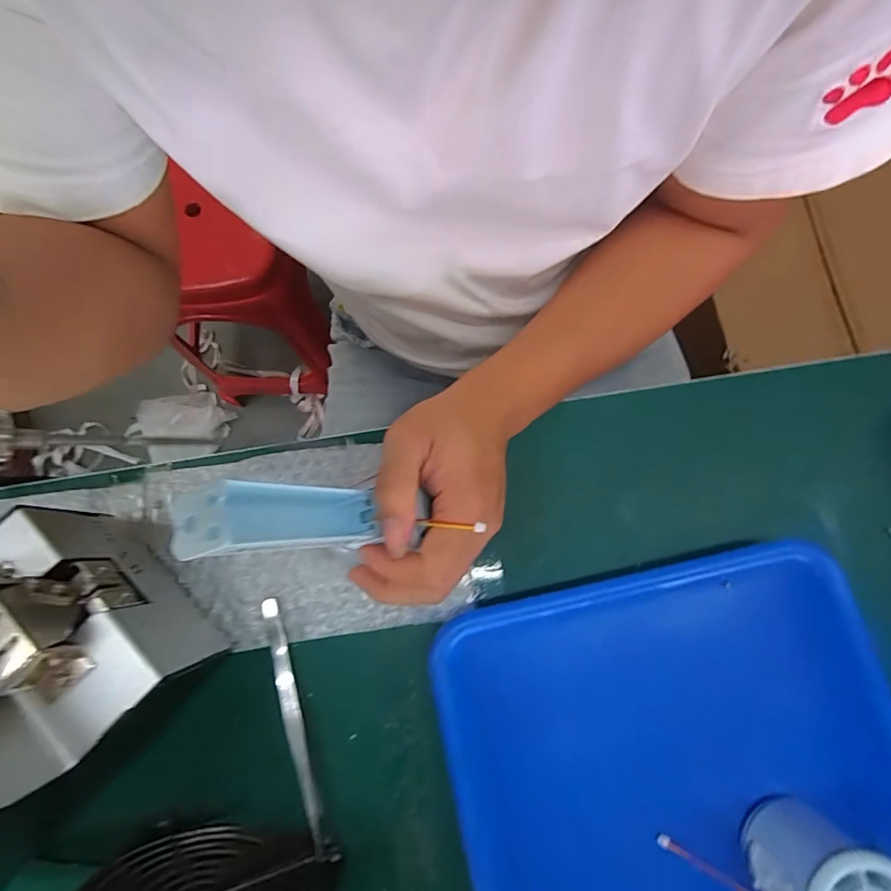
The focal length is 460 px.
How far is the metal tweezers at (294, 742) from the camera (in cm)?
28.5
